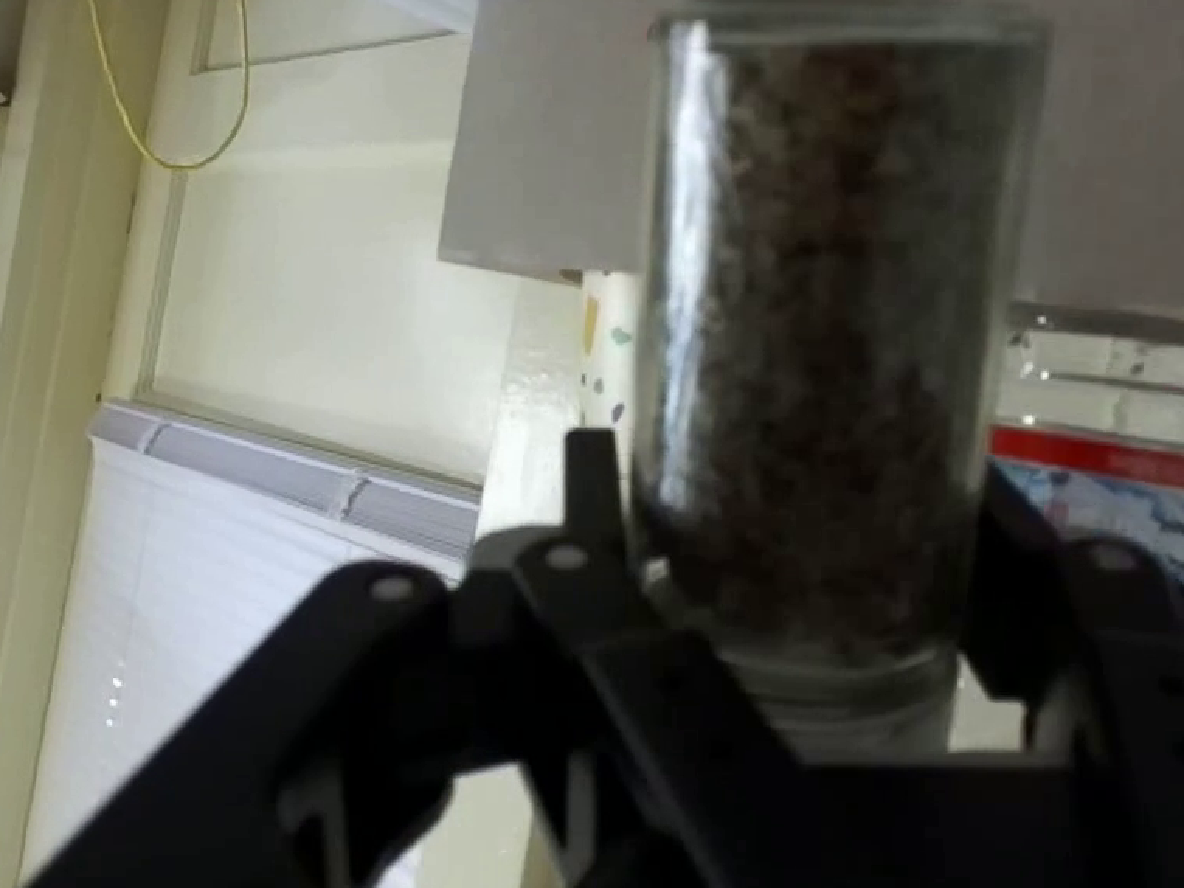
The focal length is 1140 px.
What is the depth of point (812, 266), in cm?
11.8
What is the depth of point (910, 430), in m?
0.12
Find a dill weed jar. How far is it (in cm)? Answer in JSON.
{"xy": [848, 106], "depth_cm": 11.4}
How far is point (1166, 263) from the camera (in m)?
0.19
